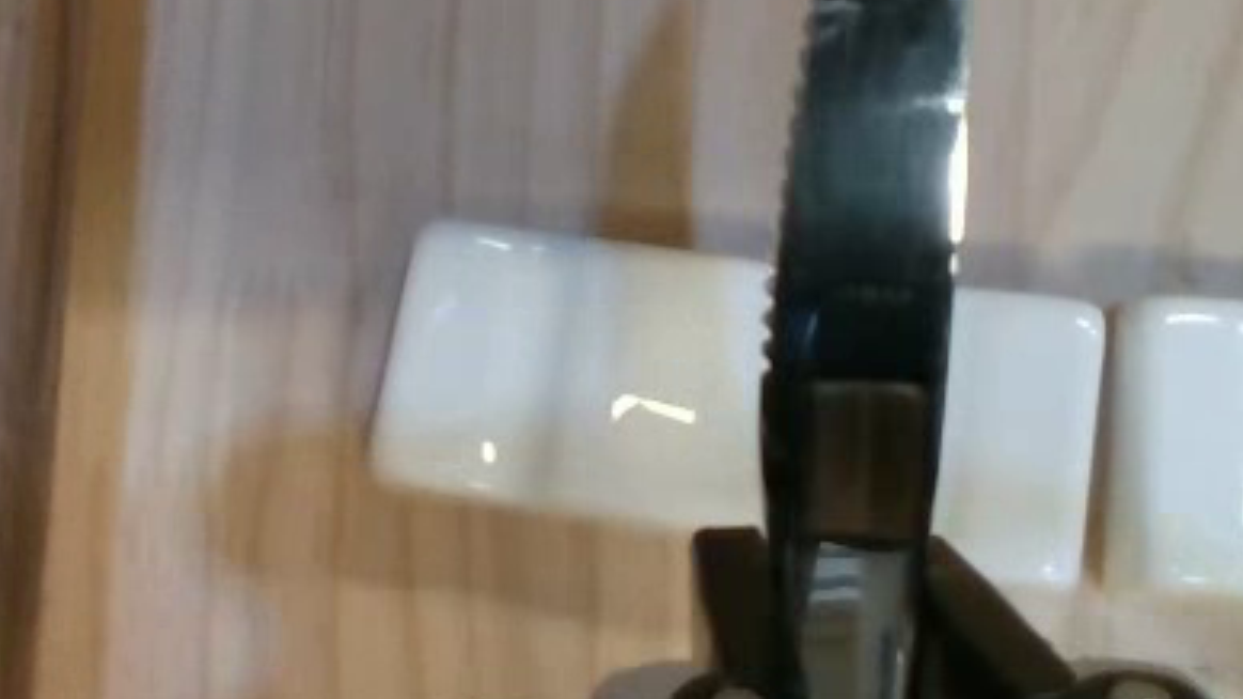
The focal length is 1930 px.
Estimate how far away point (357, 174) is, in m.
0.315
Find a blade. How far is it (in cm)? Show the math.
Position in the image: (876, 165)
Endpoints: (789, 182), (962, 199)
Size in the image = √((962 - 789)² + (199 - 182)²) = 174 px
Physical size ≈ 1.3 cm
Distance = focal length · physical size / size in the image = 1930 · 1.3 / 174 = 14.4 cm
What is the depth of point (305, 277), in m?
0.315
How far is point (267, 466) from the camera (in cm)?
31.3
